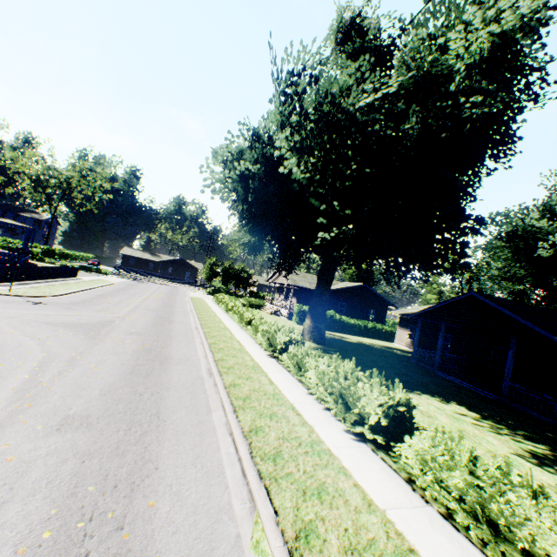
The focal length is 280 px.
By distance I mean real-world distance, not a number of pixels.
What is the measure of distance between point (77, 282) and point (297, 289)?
1173 inches

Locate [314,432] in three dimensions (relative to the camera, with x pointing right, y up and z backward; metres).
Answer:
(0.89, -3.81, -6.88)

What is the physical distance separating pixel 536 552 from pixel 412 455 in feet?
7.46

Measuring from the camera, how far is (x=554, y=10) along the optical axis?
30.8 ft

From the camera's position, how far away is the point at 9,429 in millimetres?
4855

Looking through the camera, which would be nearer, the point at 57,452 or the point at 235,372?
the point at 57,452

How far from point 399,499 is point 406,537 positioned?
2.99 feet

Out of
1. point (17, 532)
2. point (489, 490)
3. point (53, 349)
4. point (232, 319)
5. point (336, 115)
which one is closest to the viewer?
point (17, 532)

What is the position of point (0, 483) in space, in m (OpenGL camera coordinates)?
(-3.78, -2.78, -3.78)

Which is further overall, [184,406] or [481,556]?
[184,406]

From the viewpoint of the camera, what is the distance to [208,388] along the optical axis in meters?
8.50

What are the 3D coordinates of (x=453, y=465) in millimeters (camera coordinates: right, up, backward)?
(3412, -3632, -5418)

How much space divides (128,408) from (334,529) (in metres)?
4.89

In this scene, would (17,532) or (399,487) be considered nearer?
(17,532)

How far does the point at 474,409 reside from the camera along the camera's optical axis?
12.4m

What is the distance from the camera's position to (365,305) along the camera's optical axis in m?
39.0

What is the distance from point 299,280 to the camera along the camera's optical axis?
121 feet

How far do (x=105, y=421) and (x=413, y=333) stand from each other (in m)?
30.4

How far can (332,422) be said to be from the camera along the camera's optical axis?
7.71 m

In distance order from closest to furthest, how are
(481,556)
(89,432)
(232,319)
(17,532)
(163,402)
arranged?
(17,532) < (481,556) < (89,432) < (163,402) < (232,319)

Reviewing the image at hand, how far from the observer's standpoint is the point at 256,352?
1405 cm

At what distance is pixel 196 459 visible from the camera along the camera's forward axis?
5.13m

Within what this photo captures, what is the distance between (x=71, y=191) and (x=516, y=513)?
72.7 metres
